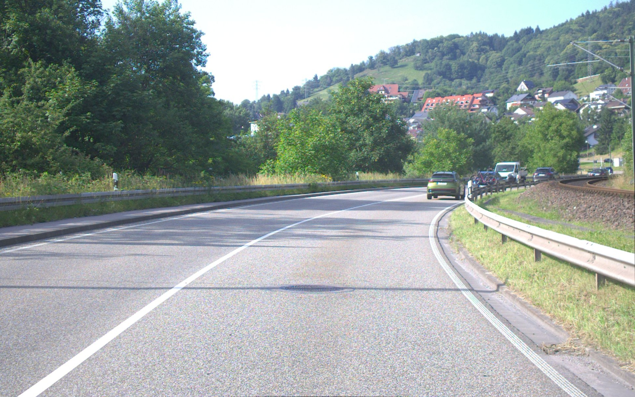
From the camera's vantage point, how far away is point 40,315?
39.0 feet

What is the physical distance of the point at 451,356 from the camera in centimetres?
979

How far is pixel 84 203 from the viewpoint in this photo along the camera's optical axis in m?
31.6

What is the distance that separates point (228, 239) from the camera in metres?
24.7

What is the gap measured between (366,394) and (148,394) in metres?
1.54

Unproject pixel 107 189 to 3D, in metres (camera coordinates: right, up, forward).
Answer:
(-6.21, 0.16, 33.82)

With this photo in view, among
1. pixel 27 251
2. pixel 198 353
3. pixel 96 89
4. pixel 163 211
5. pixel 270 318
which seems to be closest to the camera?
pixel 198 353

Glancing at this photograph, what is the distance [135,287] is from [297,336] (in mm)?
4636

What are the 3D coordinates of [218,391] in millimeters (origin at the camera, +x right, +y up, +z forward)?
(-691, -1393, 8079)

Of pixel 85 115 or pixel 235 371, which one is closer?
pixel 235 371

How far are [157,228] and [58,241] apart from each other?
5.19 metres

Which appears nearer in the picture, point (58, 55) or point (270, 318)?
point (270, 318)

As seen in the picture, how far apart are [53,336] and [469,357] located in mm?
3818

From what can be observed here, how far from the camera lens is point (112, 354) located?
9.49m

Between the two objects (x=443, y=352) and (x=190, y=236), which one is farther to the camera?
(x=190, y=236)

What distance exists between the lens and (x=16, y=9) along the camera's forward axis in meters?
43.7

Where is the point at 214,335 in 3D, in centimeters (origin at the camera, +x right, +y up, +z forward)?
(-95, -132, 1069)

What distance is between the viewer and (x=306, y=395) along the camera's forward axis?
8.02 m

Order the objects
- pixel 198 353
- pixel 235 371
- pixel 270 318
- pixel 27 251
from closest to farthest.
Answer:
1. pixel 235 371
2. pixel 198 353
3. pixel 270 318
4. pixel 27 251

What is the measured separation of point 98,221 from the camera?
28.2 meters

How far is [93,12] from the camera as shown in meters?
47.8

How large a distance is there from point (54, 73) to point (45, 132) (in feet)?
17.5

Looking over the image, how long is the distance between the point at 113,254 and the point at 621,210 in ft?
43.1
